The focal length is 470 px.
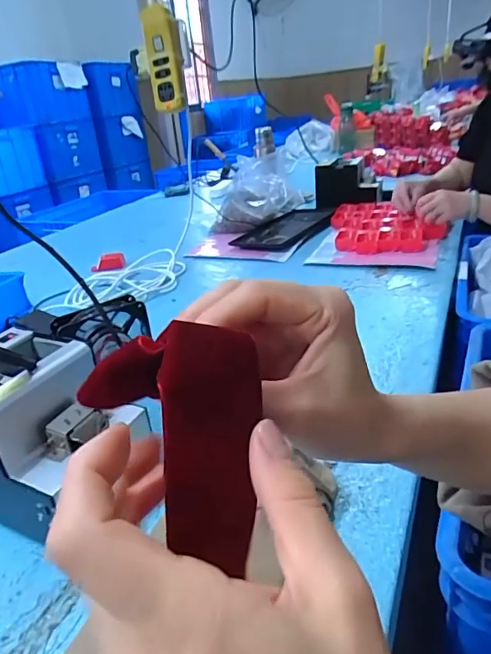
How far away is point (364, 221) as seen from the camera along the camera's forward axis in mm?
1153

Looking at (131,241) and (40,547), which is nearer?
(40,547)

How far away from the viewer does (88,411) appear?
43.5 centimetres

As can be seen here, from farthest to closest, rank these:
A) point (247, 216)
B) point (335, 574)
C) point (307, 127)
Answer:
1. point (307, 127)
2. point (247, 216)
3. point (335, 574)

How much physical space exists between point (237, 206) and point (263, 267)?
28.7cm

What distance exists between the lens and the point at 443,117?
90.68 inches

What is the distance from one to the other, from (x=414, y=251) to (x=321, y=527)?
953 millimetres

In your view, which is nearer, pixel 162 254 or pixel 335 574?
pixel 335 574

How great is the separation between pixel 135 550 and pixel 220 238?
1161 millimetres

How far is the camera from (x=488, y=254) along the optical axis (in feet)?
3.443

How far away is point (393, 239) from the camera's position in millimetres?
1028

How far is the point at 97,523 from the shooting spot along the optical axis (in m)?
0.119

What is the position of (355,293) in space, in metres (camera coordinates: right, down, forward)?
(0.200, -0.062, 0.856)

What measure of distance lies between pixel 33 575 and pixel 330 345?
0.362 m

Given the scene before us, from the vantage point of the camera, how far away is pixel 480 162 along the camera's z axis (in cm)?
117.2

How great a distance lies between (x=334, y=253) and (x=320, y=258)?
1.79 inches

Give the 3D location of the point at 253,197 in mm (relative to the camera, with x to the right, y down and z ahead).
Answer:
(21, -355, 1266)

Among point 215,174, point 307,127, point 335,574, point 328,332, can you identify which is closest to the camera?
point 335,574

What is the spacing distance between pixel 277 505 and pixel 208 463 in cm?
2.6

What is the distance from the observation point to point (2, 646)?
13.97 inches

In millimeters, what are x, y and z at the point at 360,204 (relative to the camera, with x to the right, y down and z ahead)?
(317, -339, 1280)

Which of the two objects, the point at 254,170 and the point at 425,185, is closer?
the point at 425,185

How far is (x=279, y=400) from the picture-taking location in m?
0.186
